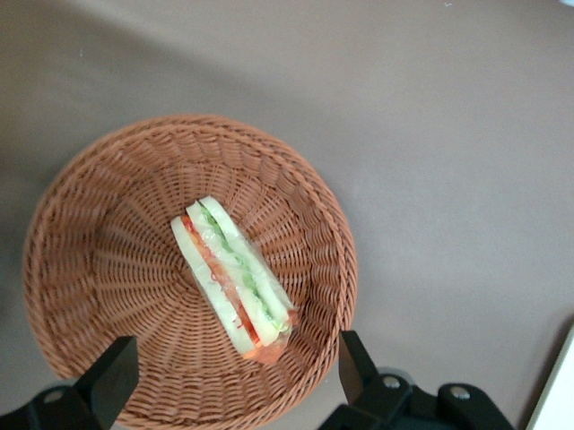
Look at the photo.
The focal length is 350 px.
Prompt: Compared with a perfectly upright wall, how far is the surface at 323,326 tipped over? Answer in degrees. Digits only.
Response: 27

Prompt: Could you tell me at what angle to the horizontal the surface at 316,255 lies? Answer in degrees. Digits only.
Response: 65

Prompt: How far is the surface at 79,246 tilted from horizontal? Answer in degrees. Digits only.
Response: 52

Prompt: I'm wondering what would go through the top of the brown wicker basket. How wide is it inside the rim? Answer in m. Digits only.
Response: 0.268

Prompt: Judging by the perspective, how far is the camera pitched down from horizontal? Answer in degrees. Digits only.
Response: 85

